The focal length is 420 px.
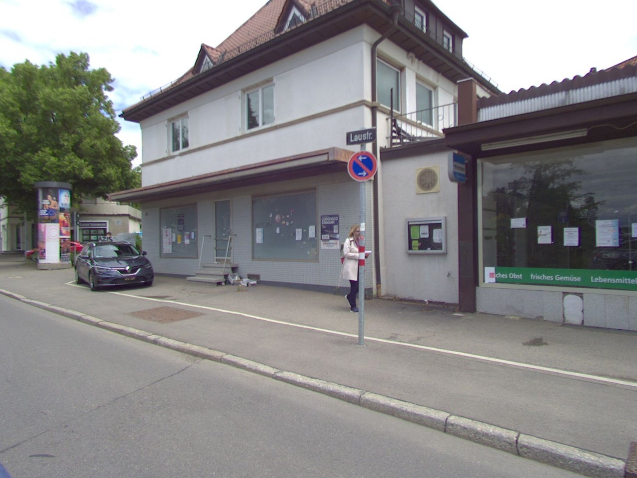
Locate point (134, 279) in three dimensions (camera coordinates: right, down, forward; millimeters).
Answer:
(-5609, 1212, 12678)

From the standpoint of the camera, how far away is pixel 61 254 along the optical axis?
20.2 meters

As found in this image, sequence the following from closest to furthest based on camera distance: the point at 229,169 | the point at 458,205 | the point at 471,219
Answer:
the point at 471,219 → the point at 458,205 → the point at 229,169

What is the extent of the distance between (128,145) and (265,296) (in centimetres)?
1890

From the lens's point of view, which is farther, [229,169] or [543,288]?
[229,169]

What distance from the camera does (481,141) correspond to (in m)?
7.99

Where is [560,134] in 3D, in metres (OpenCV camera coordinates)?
(3.73, -1.57, 6.62)

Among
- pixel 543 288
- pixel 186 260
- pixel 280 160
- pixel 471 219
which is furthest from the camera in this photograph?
pixel 186 260

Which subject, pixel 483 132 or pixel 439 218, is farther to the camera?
pixel 439 218

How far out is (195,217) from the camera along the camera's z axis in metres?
14.4

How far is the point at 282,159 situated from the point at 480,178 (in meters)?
5.50

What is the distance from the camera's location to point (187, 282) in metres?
14.1

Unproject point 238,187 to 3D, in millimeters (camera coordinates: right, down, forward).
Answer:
(-2452, -1528, 12817)

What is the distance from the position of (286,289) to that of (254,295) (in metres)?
1.05

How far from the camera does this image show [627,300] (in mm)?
6768

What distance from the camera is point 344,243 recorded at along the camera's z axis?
28.1ft

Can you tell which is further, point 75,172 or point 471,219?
point 75,172

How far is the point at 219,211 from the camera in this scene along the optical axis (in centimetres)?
1380

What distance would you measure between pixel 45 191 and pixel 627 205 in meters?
24.1

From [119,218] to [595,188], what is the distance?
3507 cm

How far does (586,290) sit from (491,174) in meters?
2.93

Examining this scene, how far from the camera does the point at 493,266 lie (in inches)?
319

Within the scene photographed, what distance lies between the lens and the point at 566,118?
248 inches
